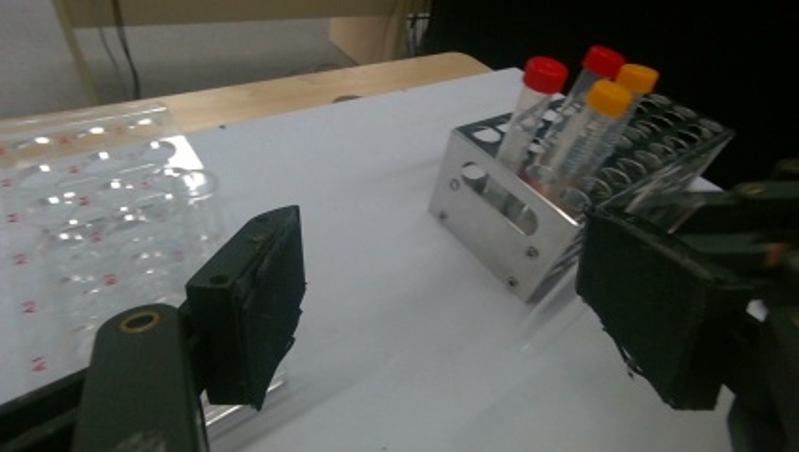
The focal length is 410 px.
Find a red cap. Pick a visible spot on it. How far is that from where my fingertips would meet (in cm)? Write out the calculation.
Where the fingertips would meet: pixel (434, 253), depth ≈ 11.4 cm
Red cap: pixel (545, 70), depth ≈ 20.9 cm
Forward = object depth − fingertip depth = 20.9 − 11.4 = 9.5 cm
Right of the fingertips ≈ 6.6 cm
Down from the fingertips ≈ -8.7 cm
Straight-line distance = √(forward² + right² + down²) = √(9.5² + 6.6² + (-8.7)²) = 14.5 cm
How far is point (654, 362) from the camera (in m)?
0.074
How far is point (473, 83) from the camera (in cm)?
49.8
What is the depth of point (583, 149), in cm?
24.0
